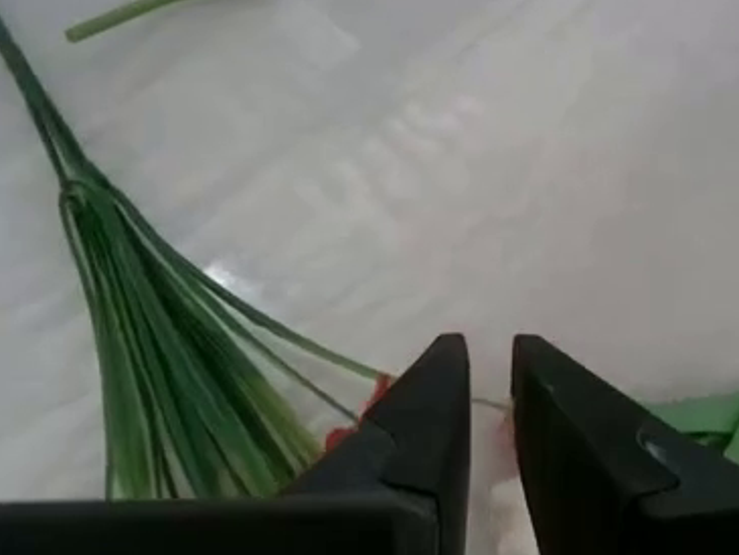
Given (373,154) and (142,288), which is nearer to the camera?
(142,288)

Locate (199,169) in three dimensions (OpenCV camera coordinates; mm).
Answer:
(-59, -38, 234)

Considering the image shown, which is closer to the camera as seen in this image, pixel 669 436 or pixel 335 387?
pixel 669 436

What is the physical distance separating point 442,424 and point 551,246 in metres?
0.198

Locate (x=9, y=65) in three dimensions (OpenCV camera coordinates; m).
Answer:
(-0.120, -0.071, 0.227)

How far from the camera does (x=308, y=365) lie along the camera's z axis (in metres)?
0.227

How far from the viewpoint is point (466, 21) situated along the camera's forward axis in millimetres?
274

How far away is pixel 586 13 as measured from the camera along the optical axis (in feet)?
0.954

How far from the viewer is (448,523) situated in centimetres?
6.4

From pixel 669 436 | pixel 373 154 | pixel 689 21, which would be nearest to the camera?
pixel 669 436

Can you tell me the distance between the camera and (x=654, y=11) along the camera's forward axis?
0.987 feet

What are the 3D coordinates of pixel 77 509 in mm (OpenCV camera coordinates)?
(-16, 13, 38)

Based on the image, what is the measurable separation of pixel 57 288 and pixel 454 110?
157mm

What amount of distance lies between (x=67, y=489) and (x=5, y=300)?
6.0cm

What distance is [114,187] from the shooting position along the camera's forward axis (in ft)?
0.729

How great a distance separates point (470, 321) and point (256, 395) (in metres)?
0.081

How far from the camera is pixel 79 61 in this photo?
0.234 m

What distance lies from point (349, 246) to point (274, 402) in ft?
0.198

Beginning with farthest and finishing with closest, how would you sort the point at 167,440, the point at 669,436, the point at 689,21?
1. the point at 689,21
2. the point at 167,440
3. the point at 669,436

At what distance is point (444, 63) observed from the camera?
0.267m

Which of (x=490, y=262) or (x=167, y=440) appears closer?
(x=167, y=440)

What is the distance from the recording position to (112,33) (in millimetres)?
239

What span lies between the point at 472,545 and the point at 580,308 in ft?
0.319
